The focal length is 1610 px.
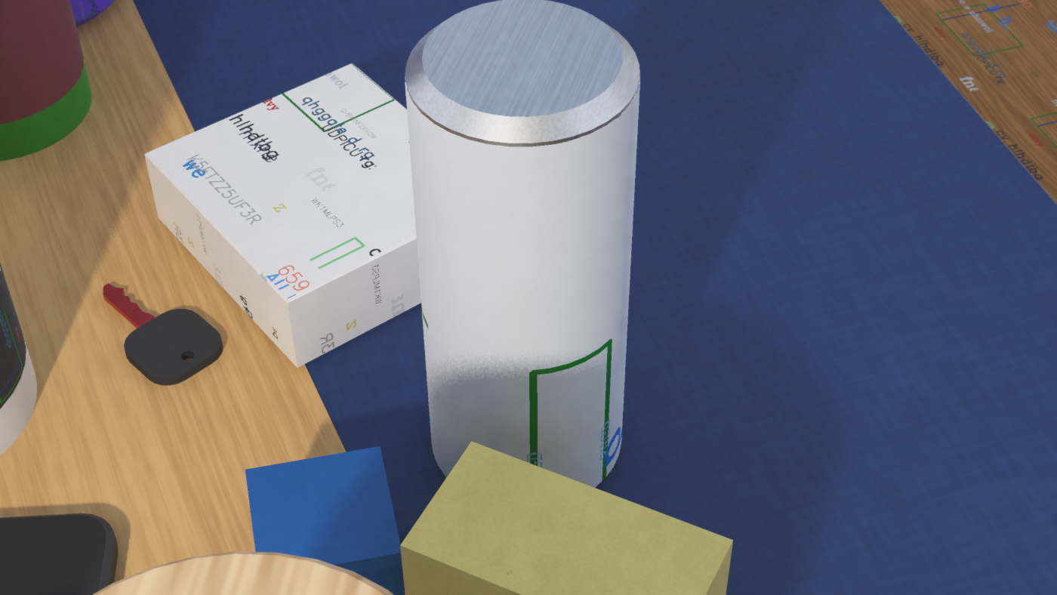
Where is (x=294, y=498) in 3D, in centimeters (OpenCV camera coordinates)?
(-5.8, 5.0, 39.8)

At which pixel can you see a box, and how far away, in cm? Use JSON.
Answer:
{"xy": [300, 210], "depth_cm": 48.5}

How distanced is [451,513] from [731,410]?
4.53 inches

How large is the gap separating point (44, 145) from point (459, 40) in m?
0.238

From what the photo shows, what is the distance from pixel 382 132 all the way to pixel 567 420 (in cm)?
14.3

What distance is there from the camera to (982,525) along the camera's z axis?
17.08 inches

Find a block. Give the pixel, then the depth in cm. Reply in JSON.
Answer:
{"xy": [330, 513], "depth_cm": 39.4}

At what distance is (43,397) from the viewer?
0.469 m

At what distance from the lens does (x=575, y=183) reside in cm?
35.6

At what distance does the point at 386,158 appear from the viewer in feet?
1.647

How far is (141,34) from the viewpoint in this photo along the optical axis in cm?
60.0

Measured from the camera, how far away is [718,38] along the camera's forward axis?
0.596m

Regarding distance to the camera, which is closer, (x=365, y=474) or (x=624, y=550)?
(x=624, y=550)

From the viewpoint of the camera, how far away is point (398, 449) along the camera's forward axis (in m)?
0.454

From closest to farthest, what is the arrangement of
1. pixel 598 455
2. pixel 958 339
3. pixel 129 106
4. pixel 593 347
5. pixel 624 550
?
pixel 624 550 → pixel 593 347 → pixel 598 455 → pixel 958 339 → pixel 129 106

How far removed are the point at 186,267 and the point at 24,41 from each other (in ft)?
0.306

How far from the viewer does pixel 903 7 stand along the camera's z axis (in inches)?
87.31

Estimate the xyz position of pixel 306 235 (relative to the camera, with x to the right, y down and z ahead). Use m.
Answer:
(-0.066, -0.018, 0.476)

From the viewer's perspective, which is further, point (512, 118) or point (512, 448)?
point (512, 448)
